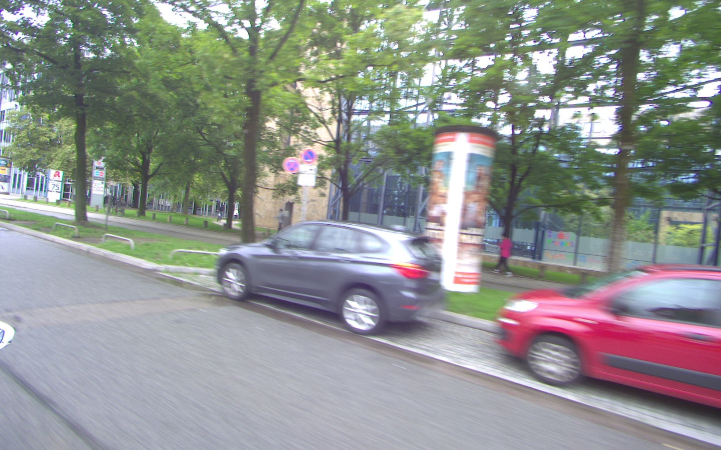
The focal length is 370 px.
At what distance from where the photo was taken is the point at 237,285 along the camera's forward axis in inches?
265

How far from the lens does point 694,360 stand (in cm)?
368

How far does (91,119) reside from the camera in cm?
1712

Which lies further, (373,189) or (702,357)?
(373,189)

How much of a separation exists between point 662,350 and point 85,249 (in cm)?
1258

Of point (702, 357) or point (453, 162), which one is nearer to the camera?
point (702, 357)

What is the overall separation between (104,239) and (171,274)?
4.46 m

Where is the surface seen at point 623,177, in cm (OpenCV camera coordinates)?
(511, -109, 725)

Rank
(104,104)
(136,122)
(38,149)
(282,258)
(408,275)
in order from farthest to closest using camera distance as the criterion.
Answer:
(38,149) > (136,122) > (104,104) > (282,258) > (408,275)

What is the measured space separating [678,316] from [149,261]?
10.2 meters

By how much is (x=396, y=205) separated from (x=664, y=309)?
2608 centimetres

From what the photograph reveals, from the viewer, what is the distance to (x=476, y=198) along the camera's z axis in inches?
337

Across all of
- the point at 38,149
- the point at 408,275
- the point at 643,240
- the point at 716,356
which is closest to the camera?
the point at 716,356

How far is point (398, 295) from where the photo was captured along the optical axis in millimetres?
5173

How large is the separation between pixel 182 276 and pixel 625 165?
9474 mm

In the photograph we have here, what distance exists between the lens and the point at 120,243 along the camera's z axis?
1080 cm

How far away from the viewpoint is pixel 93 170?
33.1 metres

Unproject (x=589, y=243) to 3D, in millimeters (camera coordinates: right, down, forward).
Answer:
(13985, 493, 22780)

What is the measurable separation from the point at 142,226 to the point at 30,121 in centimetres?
3929

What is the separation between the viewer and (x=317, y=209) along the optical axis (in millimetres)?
31641

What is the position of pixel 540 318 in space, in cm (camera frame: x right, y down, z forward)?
(212, 96, 440)

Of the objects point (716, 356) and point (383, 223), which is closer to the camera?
point (716, 356)

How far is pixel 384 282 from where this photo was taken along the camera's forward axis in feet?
17.3
